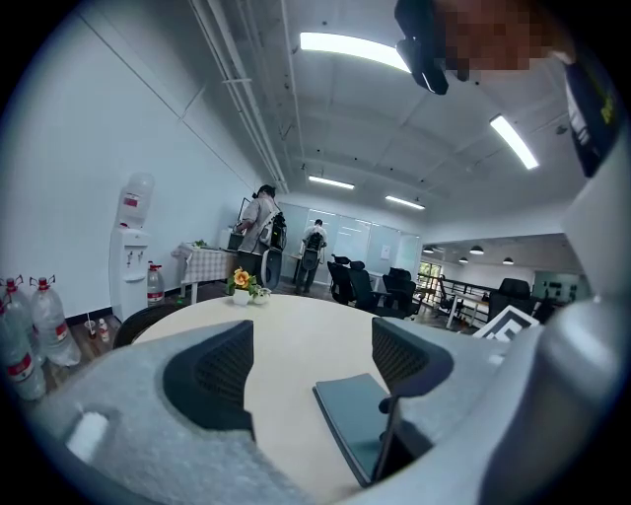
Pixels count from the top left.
Pixel (340, 114) is how far from the round pale table located at (295, 321)? Write numbers in words. Three hundred thirty-seven centimetres.
What depth would a depth sensor at the camera report for pixel (400, 260)? Write numbers in words. Four hundred eighty centimetres.
dist pixel (278, 133) to pixel (436, 307)? Write numbers in words. Six hundred forty-seven centimetres.
